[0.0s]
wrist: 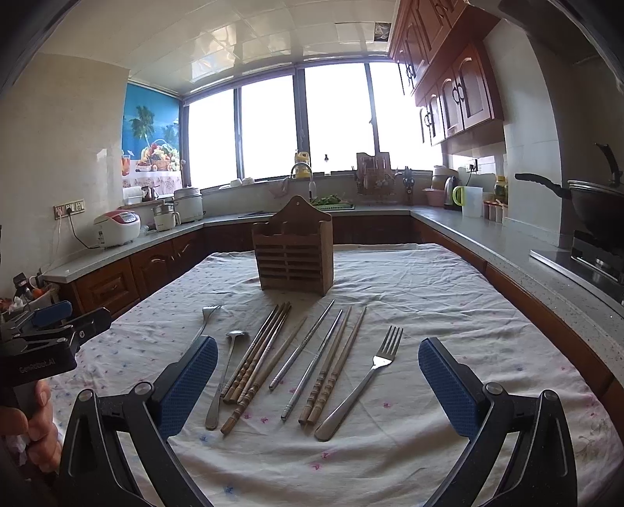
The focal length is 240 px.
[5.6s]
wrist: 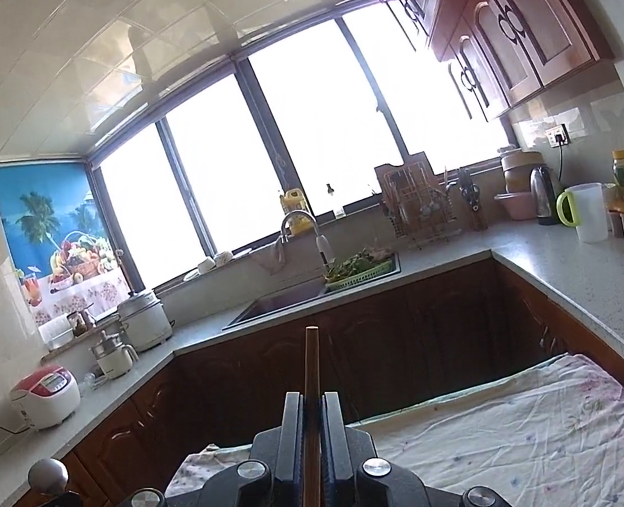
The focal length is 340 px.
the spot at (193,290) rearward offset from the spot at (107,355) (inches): 27.8
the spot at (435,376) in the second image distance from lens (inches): 49.1
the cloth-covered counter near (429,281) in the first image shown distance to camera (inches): 18.5
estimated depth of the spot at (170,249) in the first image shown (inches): 50.7
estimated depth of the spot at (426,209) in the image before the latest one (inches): 54.8
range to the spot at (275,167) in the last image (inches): 79.1
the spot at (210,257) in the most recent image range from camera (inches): 86.1
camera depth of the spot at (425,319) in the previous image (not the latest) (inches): 13.2
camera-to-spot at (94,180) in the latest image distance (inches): 87.6
